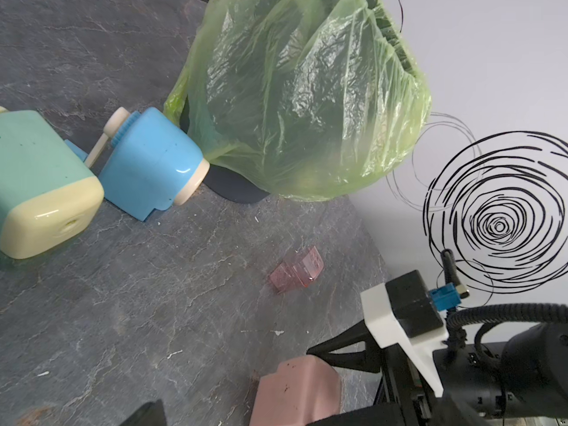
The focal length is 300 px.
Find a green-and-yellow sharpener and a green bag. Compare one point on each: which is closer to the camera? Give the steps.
Green-and-yellow sharpener: pixel (13, 186), depth ≈ 16.0 cm
Green bag: pixel (302, 84), depth ≈ 22.0 cm
Depths: 16.0 < 22.0
Closer: green-and-yellow sharpener
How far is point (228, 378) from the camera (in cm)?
29.7
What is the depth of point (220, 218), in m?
0.370
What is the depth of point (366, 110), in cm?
24.4
